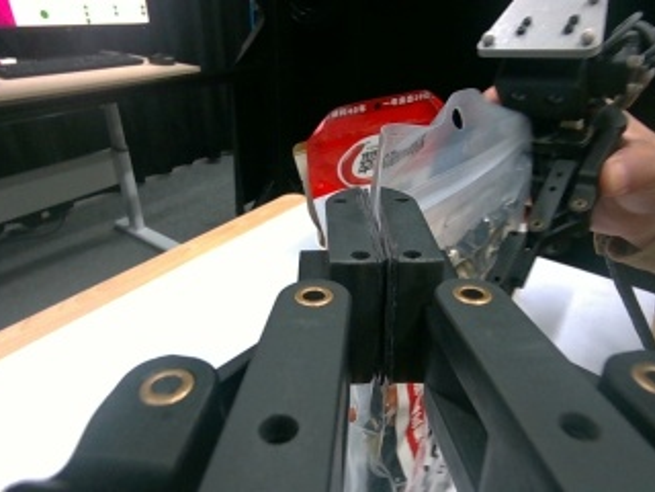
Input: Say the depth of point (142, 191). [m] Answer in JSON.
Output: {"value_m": 2.452}
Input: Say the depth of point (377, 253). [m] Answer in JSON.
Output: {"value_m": 0.088}
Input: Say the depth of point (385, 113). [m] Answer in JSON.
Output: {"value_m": 0.458}
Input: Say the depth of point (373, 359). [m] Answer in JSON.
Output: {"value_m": 0.091}
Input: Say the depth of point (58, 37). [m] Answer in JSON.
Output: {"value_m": 1.847}
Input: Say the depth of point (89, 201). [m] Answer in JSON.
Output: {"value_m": 2.318}
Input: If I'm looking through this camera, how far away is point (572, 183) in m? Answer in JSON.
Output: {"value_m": 0.219}
